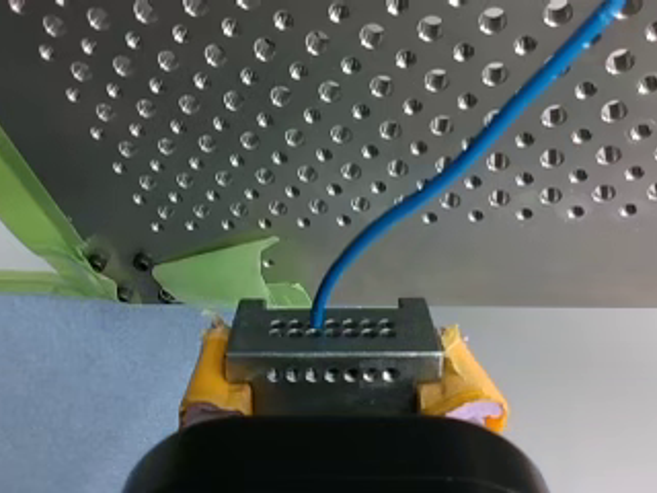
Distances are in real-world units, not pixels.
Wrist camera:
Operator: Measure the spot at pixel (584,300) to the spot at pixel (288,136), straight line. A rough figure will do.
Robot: 0.17 m
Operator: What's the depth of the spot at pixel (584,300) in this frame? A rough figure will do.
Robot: 0.31 m
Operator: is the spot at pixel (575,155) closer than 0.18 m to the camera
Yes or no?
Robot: no
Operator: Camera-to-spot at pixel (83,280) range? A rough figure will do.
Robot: 0.38 m
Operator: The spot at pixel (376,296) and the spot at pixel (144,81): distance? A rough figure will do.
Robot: 0.16 m
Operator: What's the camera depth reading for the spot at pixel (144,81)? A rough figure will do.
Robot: 0.25 m
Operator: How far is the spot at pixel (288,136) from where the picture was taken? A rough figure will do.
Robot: 0.26 m
